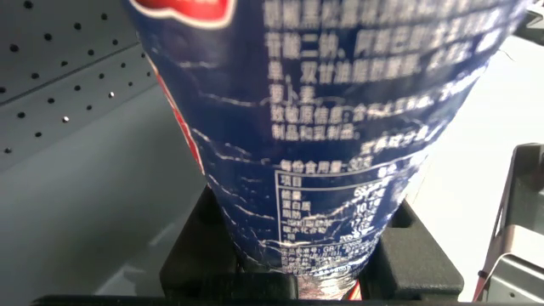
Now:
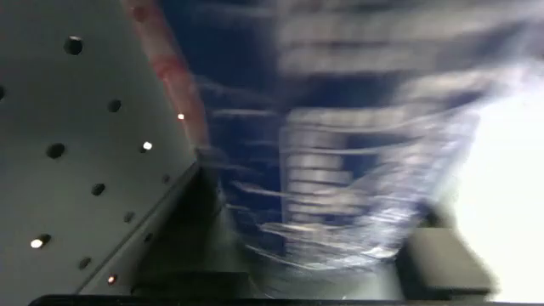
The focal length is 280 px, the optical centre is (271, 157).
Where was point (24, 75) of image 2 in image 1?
out of view
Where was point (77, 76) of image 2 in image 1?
out of view
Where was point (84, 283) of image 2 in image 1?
[112, 55]
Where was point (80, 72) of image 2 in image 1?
out of view
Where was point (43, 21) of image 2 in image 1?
out of view
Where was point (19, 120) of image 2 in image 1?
out of view
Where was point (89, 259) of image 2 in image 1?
[117, 43]
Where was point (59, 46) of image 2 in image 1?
out of view
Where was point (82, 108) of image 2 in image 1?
out of view
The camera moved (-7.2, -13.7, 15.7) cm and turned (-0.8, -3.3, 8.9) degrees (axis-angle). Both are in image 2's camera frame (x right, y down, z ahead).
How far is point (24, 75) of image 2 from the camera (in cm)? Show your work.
In image 1: out of view, so can't triangulate
Depth by eye ~ 7.7 cm
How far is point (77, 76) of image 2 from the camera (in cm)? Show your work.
In image 1: out of view, so can't triangulate
Depth by eye ~ 8.9 cm
